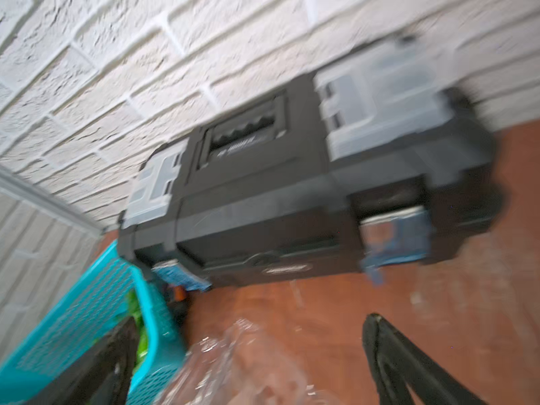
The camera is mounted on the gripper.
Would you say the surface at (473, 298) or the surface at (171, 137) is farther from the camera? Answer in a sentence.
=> In terms of distance to the camera, between the surface at (473, 298) and the surface at (171, 137) the larger belongs to the surface at (171, 137).
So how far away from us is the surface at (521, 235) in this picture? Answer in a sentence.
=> The surface at (521, 235) sits 25.3 centimetres from the camera.
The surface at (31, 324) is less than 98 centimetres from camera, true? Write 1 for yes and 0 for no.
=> 1
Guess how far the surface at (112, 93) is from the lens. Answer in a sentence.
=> In this image, the depth of the surface at (112, 93) is roughly 34.3 centimetres.
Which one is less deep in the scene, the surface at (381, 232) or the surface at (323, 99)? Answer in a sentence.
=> Of the surface at (381, 232) and the surface at (323, 99), the shallower in depth is the surface at (381, 232).
